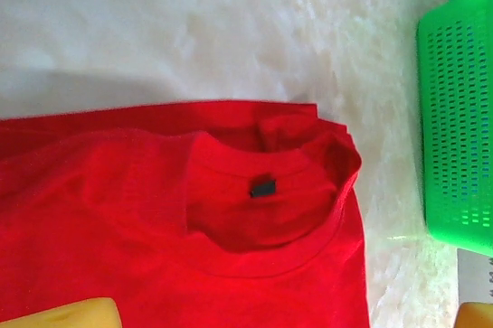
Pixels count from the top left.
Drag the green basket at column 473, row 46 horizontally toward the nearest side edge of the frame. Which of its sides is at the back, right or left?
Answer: Left.
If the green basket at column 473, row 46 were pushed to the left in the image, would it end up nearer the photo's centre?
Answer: Yes.
